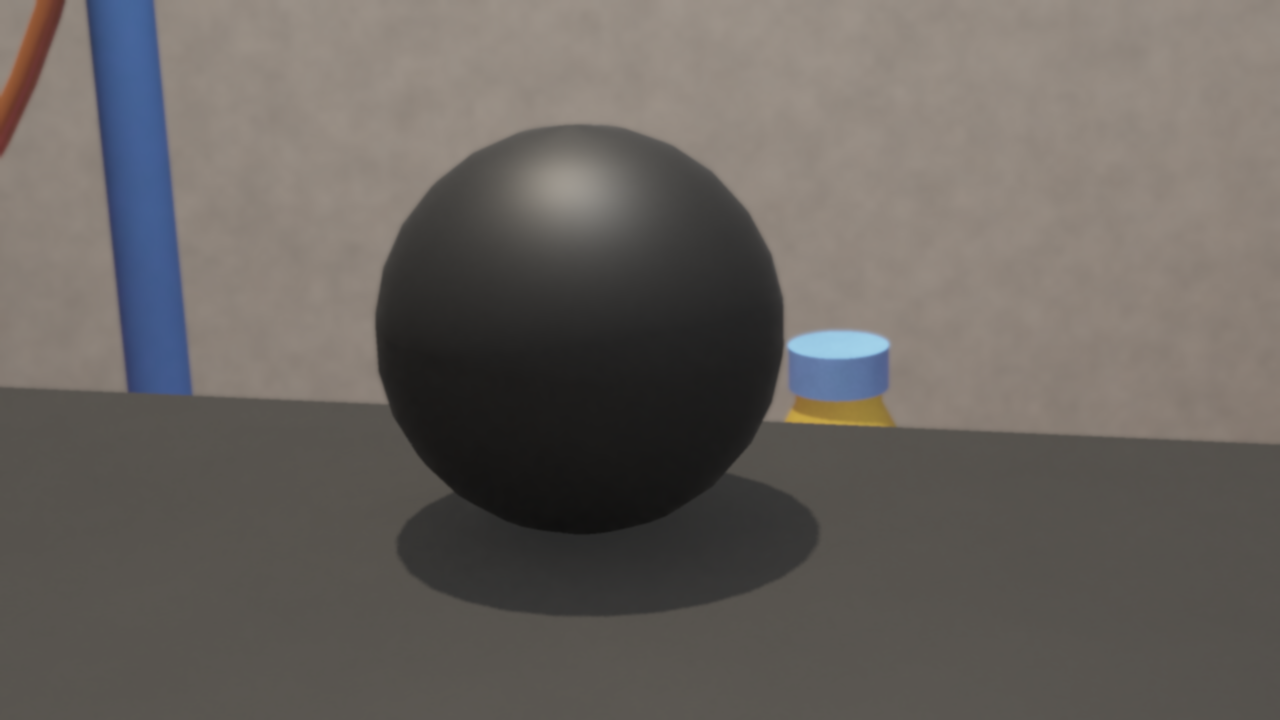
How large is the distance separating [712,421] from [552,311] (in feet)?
0.103

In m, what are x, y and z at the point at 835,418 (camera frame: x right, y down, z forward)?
(0.058, 0.017, 0.610)

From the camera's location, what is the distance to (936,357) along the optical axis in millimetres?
3158

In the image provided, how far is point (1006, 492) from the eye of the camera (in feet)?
1.161

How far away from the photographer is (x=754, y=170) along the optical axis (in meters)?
3.088

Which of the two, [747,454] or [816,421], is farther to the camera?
[816,421]

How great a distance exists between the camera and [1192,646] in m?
0.291

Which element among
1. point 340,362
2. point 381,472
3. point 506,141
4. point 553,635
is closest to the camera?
point 553,635

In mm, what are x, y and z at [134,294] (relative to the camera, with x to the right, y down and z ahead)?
(-155, -20, 635)

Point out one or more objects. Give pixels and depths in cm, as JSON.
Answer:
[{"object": "ball", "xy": [579, 328], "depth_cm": 30.5}]

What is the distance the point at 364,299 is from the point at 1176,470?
9.366 feet

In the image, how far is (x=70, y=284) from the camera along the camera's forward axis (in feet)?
10.428

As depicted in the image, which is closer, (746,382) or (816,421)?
(746,382)

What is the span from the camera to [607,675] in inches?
11.35

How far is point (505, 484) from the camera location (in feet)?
1.042

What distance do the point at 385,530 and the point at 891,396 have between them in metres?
2.864

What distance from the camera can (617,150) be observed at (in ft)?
1.049

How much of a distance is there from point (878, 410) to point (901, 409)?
8.499 feet
